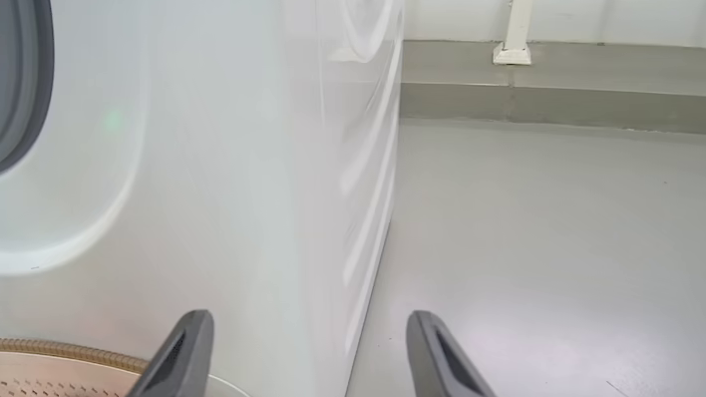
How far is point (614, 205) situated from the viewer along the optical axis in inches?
30.68

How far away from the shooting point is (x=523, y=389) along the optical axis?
1.686ft

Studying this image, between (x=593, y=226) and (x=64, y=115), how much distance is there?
2.283 ft

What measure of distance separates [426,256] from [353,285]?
265 millimetres

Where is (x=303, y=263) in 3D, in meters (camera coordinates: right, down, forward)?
(-0.028, 0.037, 0.272)

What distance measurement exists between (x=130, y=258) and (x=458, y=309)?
0.42 meters

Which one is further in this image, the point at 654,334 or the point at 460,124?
the point at 460,124

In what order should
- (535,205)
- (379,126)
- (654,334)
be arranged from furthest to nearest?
(535,205) → (654,334) → (379,126)

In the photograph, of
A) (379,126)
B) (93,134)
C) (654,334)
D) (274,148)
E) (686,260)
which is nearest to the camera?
(274,148)

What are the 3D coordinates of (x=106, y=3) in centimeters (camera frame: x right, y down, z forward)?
(-11.4, -9.1, 22.0)

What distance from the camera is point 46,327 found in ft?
1.25

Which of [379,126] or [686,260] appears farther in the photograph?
[686,260]

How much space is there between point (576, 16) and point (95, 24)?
1104mm

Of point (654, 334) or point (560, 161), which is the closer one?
point (654, 334)

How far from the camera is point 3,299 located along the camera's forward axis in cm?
37.0

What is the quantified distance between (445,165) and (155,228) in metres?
0.66

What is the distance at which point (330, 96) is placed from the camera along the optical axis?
280 millimetres

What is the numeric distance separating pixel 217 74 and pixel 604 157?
83.8cm

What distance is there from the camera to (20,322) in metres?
0.39

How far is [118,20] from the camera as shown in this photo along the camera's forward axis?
224mm

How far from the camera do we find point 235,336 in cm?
32.7

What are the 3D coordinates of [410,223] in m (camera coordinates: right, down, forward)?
(0.082, 0.039, 0.744)

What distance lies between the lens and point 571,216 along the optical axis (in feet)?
2.48
